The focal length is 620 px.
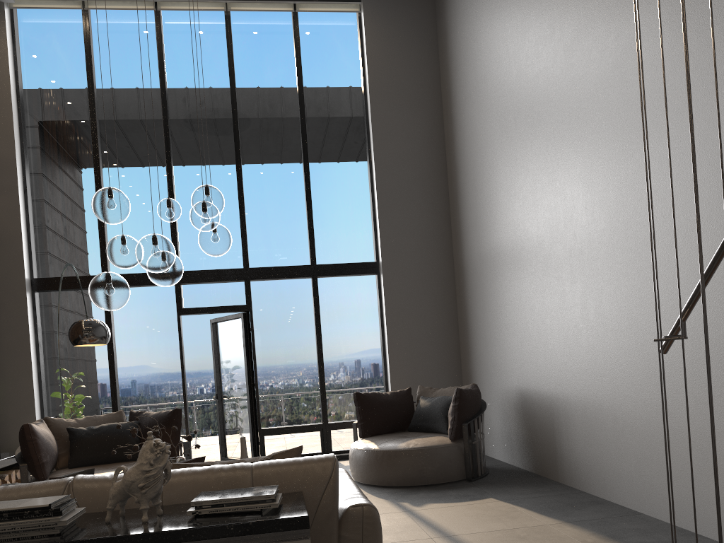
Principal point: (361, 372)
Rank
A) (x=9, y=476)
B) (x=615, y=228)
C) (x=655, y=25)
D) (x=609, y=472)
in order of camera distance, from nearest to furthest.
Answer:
(x=655, y=25), (x=615, y=228), (x=609, y=472), (x=9, y=476)

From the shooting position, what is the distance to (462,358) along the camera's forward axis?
8.03 meters

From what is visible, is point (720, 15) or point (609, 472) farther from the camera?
point (609, 472)

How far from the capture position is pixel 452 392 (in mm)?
6735

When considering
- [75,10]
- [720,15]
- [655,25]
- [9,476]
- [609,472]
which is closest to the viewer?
[720,15]

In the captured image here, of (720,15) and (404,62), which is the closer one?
(720,15)

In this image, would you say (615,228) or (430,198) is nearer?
(615,228)

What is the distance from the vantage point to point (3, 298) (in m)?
7.27

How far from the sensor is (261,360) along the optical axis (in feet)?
26.1

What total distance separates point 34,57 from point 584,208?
22.6 feet

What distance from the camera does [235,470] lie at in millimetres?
2316

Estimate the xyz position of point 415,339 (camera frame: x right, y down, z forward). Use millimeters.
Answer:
(689, -429, 7990)

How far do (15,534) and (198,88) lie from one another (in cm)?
733

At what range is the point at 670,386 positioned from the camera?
152 inches

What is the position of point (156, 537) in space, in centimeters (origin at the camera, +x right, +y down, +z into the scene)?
(-61, 49, 183)

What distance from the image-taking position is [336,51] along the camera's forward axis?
8.13m

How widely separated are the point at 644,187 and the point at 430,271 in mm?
4146

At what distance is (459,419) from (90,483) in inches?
161

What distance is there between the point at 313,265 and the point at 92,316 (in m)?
2.82

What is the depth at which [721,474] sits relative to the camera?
137 inches

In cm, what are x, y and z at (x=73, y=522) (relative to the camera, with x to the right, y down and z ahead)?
(-94, 49, 202)

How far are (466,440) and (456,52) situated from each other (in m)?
4.71

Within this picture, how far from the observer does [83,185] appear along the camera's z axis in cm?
766
